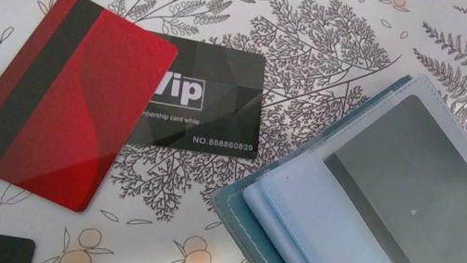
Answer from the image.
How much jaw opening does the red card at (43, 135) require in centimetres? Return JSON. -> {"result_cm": 5.5}
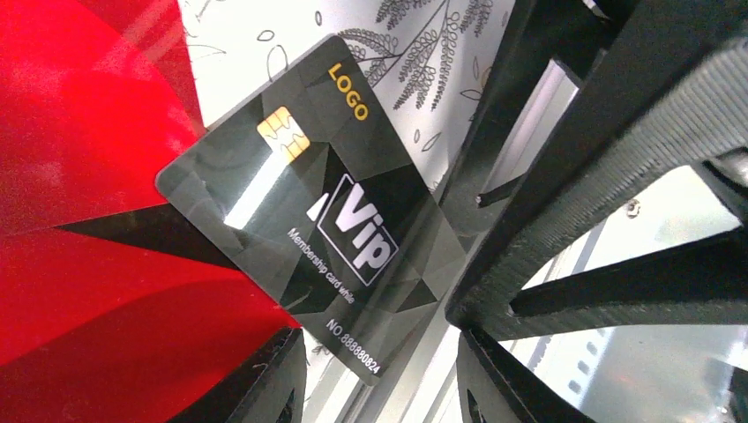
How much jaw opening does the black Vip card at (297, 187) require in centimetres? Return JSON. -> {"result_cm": 5.3}
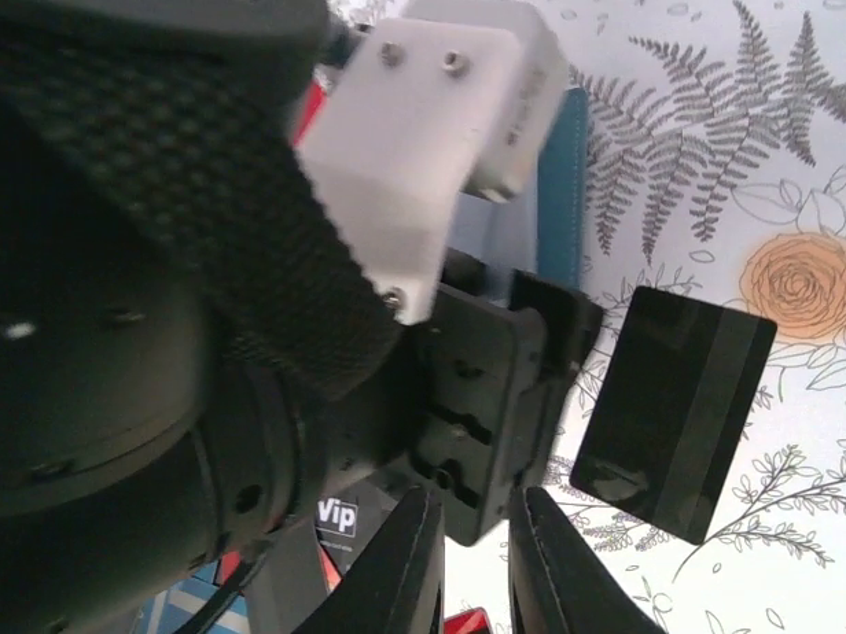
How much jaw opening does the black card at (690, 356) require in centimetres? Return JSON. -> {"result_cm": 5.2}
